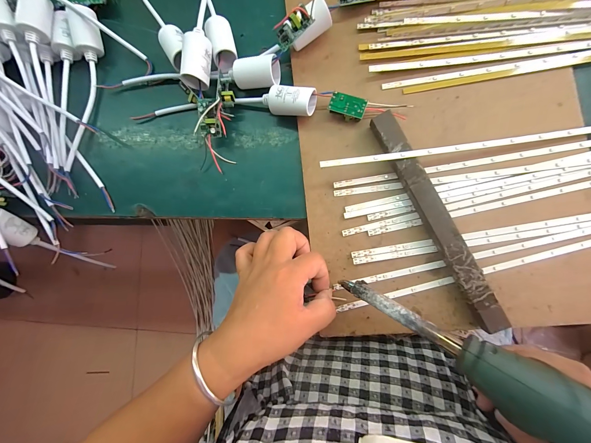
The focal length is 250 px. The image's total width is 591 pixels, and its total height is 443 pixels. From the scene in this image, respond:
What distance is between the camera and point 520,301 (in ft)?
0.756

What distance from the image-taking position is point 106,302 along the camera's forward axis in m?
1.236

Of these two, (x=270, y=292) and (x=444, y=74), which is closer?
(x=270, y=292)

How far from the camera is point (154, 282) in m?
1.152

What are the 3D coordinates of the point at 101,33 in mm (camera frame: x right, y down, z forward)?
(-226, -217, 292)

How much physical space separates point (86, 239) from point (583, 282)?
1550 millimetres

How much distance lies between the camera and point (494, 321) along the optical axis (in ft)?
0.709

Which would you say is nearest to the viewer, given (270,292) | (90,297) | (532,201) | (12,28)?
(270,292)

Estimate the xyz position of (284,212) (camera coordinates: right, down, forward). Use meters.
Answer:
(-0.012, -0.009, 0.264)

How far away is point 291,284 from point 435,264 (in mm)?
141

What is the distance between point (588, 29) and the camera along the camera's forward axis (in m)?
0.237

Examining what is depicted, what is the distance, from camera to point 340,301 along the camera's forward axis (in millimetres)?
251

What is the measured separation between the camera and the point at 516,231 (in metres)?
0.234

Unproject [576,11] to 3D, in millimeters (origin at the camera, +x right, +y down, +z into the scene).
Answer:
(263, -196, 235)

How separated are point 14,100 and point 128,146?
128mm

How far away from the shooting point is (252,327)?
0.652ft

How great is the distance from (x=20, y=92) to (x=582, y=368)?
1.831 feet

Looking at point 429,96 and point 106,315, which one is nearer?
point 429,96

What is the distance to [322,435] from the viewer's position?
0.560 feet

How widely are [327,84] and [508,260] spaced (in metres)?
0.246

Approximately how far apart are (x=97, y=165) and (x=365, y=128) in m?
0.312

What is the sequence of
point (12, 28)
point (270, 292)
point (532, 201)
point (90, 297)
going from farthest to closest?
point (90, 297), point (12, 28), point (532, 201), point (270, 292)

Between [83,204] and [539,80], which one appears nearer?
[539,80]
